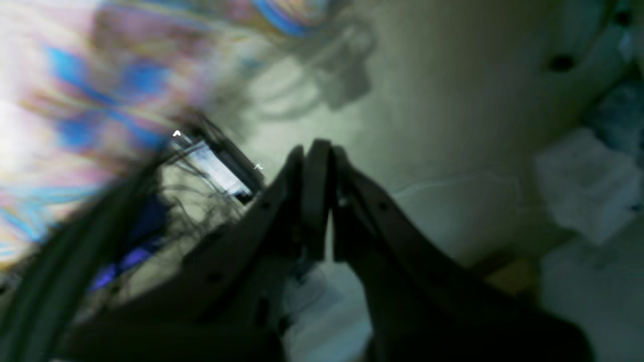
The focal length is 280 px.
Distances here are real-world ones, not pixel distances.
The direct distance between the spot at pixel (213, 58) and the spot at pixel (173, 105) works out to 31 millimetres.
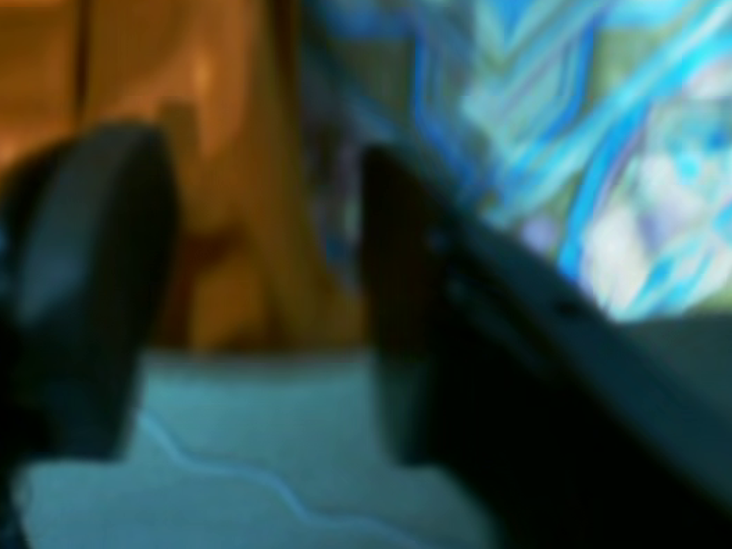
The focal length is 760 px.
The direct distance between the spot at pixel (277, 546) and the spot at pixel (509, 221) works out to 1131 millimetres.
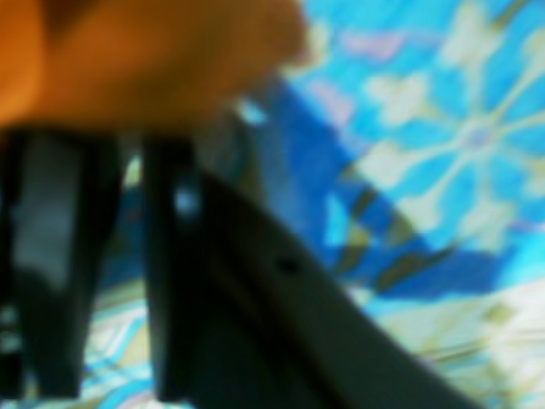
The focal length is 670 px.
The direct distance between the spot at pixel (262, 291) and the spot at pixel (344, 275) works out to 101 millimetres.
